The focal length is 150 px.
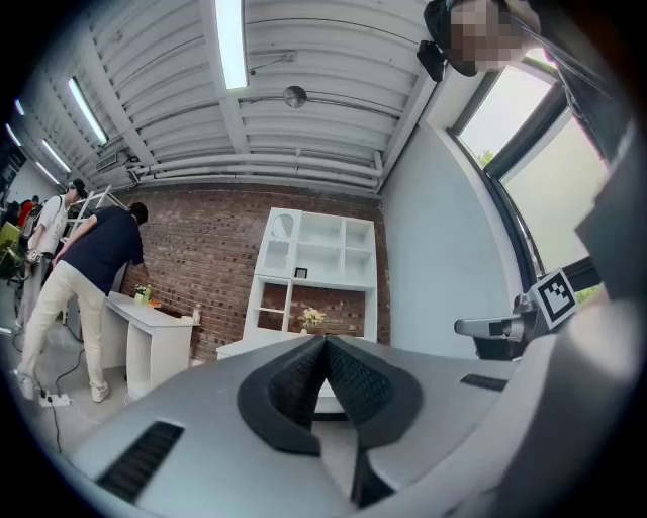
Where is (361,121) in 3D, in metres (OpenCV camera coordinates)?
(0.430, -1.503, 1.321)

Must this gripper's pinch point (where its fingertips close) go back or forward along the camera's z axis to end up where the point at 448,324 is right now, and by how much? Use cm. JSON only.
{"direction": "forward", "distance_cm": 67.3}

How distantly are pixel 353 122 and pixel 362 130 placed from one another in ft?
0.50

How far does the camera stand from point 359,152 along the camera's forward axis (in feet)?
5.59

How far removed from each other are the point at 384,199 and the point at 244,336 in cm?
215.9

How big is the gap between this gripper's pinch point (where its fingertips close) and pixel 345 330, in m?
1.39

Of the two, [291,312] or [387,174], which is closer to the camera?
[291,312]

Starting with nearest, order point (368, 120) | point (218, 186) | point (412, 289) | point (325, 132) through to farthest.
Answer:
point (412, 289) → point (368, 120) → point (325, 132) → point (218, 186)

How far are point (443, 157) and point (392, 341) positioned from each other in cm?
170.0

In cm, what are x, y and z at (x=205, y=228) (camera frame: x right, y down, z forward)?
(-136.0, -35.3, 151.4)

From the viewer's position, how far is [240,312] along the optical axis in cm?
128.0

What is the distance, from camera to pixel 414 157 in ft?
4.09

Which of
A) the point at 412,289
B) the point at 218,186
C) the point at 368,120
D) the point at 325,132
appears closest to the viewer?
the point at 412,289

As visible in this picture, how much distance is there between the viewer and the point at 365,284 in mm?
1182

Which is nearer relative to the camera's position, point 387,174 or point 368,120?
point 368,120

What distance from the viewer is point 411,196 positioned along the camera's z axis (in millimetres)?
1317

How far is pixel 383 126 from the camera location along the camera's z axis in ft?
4.38

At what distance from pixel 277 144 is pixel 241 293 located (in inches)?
71.47

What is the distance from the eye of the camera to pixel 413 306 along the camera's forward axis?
1150mm

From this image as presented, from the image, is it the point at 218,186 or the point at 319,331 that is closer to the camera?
the point at 319,331

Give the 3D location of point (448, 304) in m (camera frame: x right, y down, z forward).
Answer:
(0.833, 0.303, 0.818)

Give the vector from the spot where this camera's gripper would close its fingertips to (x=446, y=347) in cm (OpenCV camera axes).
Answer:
(79.9, 52.8, 63.6)

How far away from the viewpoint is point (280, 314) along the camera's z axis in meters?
1.32

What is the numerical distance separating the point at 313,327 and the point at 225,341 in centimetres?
83.4

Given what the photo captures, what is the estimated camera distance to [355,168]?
1.49 metres

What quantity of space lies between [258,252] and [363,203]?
142.5cm

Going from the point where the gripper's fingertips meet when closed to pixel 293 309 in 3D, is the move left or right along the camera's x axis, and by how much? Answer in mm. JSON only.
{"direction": "left", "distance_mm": 271}
